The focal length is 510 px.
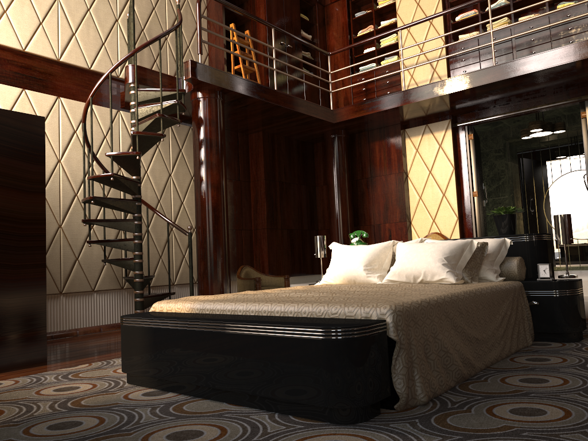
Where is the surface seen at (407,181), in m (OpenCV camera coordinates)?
(1.40, -0.49, 6.31)

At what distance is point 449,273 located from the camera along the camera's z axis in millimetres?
2856

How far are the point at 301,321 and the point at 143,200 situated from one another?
134 inches

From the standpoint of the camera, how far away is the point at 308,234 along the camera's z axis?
22.5 feet

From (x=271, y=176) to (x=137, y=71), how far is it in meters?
2.30

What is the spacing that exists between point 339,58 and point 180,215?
328 cm

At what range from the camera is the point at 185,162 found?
5648 mm

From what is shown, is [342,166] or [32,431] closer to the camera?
[32,431]

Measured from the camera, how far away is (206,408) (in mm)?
1949

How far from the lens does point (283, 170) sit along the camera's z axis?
658cm

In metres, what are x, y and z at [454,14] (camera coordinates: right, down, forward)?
(1.98, -2.53, 6.27)

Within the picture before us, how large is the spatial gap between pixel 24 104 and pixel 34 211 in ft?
5.51

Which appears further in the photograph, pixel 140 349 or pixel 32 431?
pixel 140 349

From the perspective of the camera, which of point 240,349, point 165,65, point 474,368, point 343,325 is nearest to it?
point 343,325

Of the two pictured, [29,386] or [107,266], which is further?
[107,266]

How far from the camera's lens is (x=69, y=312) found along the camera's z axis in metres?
4.51

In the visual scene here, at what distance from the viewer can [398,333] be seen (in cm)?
181

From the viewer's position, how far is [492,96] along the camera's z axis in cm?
539

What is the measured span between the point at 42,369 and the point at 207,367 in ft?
4.84

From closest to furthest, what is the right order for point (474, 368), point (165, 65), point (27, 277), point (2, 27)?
point (474, 368) → point (27, 277) → point (2, 27) → point (165, 65)

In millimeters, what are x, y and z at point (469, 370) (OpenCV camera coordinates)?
(767, 652, 2218)

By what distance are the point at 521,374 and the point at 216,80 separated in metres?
3.57

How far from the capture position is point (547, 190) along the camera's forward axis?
23.2 feet
